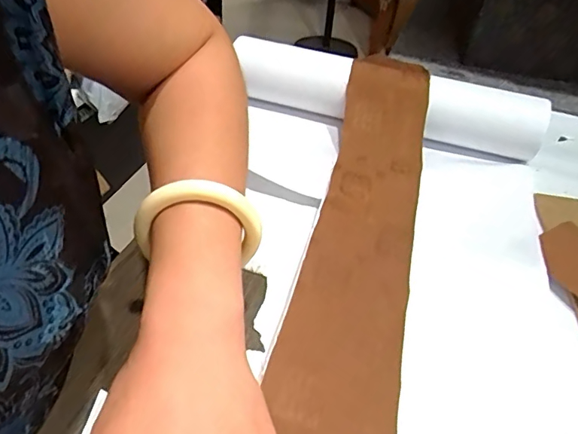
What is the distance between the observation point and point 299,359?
332 millimetres

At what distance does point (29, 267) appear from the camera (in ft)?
0.638

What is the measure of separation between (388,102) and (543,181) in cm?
18.5

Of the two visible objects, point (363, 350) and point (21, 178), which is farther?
point (363, 350)

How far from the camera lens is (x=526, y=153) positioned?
20.79 inches

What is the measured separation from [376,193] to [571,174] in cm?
24.4

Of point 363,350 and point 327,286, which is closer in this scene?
point 363,350

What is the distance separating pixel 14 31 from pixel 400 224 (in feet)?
1.061

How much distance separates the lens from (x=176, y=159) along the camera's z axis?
0.325 metres

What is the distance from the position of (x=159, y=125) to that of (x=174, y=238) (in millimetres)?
94

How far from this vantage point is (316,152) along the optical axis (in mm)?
541

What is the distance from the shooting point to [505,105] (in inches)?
20.13

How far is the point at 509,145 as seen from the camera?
0.525 m

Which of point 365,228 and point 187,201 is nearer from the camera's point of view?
point 187,201

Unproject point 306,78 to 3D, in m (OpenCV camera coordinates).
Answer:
(0.020, -0.157, 0.543)

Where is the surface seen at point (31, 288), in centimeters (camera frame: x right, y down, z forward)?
(-10.6, 2.9, 19.6)

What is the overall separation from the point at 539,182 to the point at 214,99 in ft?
1.216

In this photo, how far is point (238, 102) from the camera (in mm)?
344

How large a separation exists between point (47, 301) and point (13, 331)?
0.057ft

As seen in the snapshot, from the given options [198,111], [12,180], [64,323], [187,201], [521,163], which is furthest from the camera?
[521,163]

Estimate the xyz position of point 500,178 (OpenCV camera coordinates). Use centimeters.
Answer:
(22.5, -4.0, 50.9)

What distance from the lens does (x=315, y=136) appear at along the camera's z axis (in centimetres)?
55.2

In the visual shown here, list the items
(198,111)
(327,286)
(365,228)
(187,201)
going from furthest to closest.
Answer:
(365,228)
(327,286)
(198,111)
(187,201)
